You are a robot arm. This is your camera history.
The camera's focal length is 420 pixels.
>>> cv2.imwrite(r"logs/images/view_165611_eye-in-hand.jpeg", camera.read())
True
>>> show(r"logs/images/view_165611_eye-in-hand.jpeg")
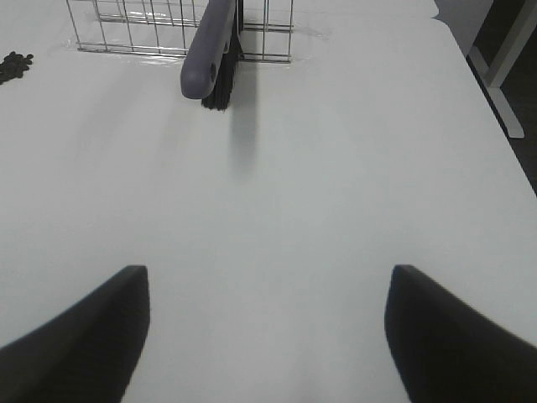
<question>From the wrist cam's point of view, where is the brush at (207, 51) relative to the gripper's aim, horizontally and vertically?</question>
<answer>left 1.9 in, then up 2.0 in</answer>
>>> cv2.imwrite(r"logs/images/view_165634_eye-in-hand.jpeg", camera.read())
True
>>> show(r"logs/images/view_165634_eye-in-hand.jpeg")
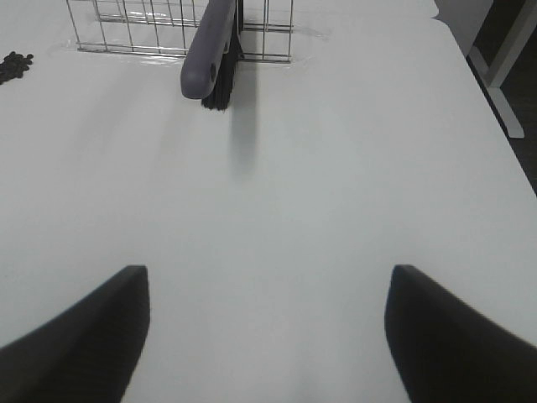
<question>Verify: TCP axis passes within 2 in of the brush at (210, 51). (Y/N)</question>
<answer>N</answer>
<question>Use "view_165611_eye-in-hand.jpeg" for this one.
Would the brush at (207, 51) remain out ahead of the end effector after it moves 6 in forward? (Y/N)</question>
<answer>Y</answer>
